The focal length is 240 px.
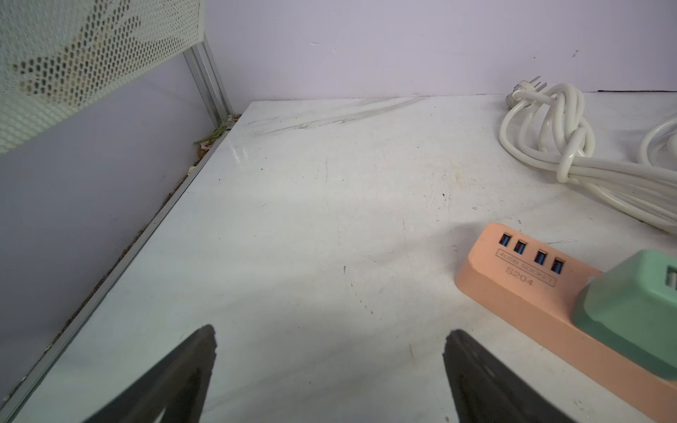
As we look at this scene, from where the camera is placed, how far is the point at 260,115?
40.3 cm

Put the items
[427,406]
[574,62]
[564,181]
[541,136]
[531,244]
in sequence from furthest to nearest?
1. [574,62]
2. [541,136]
3. [564,181]
4. [531,244]
5. [427,406]

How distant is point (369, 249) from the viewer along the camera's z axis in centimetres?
21.1

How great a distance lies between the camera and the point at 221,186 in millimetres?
289

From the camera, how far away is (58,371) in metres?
0.169

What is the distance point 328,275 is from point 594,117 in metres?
0.403

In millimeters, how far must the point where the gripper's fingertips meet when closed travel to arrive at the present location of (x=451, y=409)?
99

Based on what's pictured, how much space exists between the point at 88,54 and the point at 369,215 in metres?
0.221

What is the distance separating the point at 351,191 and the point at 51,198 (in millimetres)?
272

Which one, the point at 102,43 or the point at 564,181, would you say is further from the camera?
the point at 564,181

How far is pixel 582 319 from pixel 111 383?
293 millimetres

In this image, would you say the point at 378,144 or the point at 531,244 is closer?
the point at 531,244

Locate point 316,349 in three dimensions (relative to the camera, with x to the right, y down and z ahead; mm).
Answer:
(-12, 91, 163)

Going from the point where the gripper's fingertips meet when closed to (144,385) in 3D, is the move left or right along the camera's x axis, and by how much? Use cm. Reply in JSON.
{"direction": "left", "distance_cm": 5.2}

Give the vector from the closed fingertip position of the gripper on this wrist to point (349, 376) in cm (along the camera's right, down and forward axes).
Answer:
(1.0, 5.0, 5.6)

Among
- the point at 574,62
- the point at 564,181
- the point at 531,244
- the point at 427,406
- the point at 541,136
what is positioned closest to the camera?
the point at 427,406

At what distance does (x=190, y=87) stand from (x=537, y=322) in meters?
0.490

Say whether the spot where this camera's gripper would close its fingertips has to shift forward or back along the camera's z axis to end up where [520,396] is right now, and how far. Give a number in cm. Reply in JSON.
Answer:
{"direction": "back", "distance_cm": 3.3}

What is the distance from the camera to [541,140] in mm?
280

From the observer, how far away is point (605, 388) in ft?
0.456

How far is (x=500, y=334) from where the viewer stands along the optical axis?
0.530 ft

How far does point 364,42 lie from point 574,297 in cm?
36.2

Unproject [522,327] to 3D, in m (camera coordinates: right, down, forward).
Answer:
(0.127, 0.075, 0.159)

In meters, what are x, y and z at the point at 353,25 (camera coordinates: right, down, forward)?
(0.028, -0.244, 0.338)

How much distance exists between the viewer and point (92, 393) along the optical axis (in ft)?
0.517

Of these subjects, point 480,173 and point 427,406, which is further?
point 480,173

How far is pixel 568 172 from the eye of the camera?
0.734 ft
